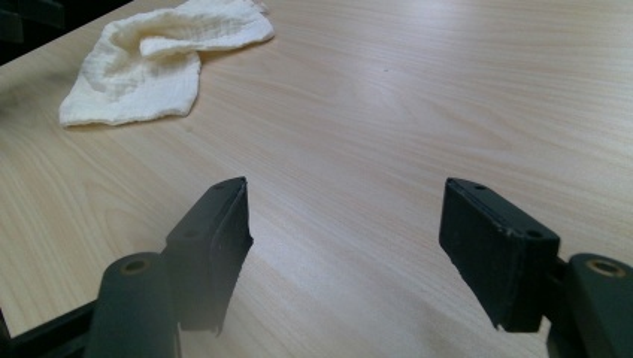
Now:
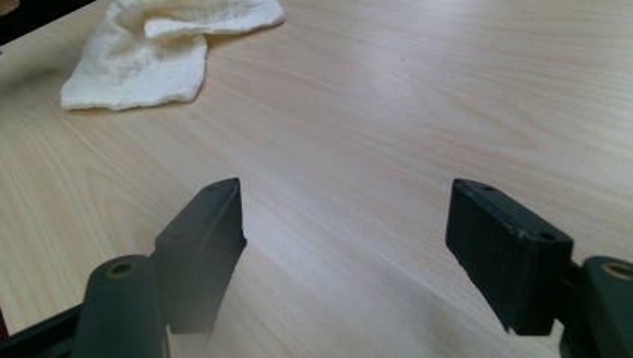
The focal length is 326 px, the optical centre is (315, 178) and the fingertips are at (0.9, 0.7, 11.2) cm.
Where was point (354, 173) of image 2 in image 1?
[341, 178]
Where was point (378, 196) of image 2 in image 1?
[364, 197]
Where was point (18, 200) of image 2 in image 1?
[19, 214]
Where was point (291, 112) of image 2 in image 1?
[282, 122]
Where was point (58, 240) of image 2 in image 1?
[60, 251]
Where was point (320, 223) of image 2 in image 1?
[310, 224]
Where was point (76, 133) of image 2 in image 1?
[75, 148]
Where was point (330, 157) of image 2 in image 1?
[319, 163]
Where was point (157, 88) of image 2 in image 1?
[153, 103]
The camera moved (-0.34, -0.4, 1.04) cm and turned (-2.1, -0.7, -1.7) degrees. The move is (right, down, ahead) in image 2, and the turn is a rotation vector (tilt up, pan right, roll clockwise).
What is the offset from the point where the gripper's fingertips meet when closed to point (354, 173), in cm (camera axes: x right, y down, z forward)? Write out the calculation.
Same point in image 1: (341, 178)
Lens distortion: small
Without the rotation = (341, 178) rotated by (2.1, 0.7, 1.7) degrees = (345, 167)
Shift in x = 345 - 354 = -9 px, too small to triangulate
Depth by eye ≈ 18.2 cm
Right of the camera = (x - centre x) · depth / focal length = (354 - 315) · 18.2 / 326 = 2.2 cm
Down from the camera = (y - centre y) · depth / focal length = (173 - 178) · 18.2 / 326 = -0.3 cm
From the fingertips = (right, down, depth) - fingertips = (2.2, -0.3, 18.2) - (0.9, 0.7, 11.2) = (1.3, -1.0, 7.0) cm
Between the fingers? no
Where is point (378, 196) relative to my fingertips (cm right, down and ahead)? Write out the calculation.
Same point in image 1: (364, 197)
Lens distortion: small
Without the rotation = (364, 197) rotated by (2.1, 0.7, 1.7) degrees = (368, 187)
Shift in x = 368 - 378 = -10 px
Pixels from centre = 368 - 315 = 53 px
Depth = (focal length · move right - pixels from centre · move ahead) / shift = (326 · (-0.34) - 53 · 1.04) / (-10) = (-110.84 - 55.12) / (-10) = -165.96 / (-10) = 16.6 cm
Right of the camera = (x - centre x) · depth / focal length = (378 - 315) · 16.6 / 326 = 3.2 cm
Down from the camera = (y - centre y) · depth / focal length = (196 - 178) · 16.6 / 326 = 0.9 cm
From the fingertips = (right, down, depth) - fingertips = (3.2, 0.9, 16.6) - (0.9, 0.7, 11.2) = (2.3, 0.2, 5.4) cm
Between the fingers? no
